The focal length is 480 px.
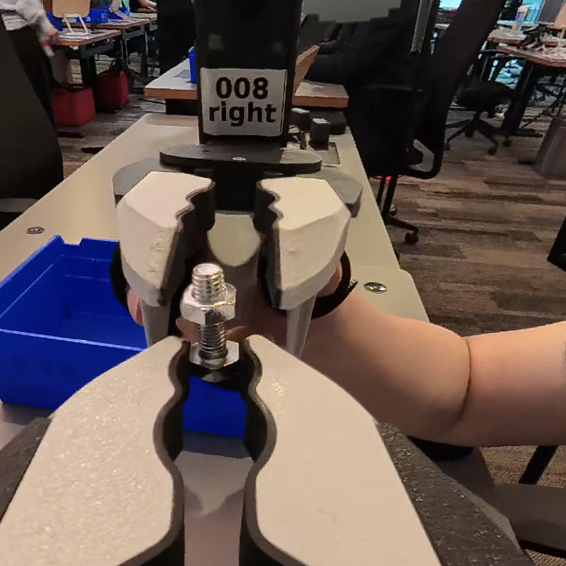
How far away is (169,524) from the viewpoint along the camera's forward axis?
6.5 centimetres

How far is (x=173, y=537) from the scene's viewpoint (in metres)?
0.064

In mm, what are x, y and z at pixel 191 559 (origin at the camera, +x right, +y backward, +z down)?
(-71, -325, 213)

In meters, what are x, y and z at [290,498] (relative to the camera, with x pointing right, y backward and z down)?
(0.001, -0.074, 0.036)

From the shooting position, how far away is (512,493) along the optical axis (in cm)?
56.4

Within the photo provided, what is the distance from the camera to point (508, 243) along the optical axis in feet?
9.595

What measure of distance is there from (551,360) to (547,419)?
0.046 meters

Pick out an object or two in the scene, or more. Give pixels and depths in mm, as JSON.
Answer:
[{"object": "silver threaded bolt", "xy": [209, 338], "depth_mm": 121}]

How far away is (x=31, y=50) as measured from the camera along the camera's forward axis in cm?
373.0

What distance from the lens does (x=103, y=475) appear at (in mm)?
73

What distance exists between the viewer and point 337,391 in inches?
4.11

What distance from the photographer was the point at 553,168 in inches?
162.98
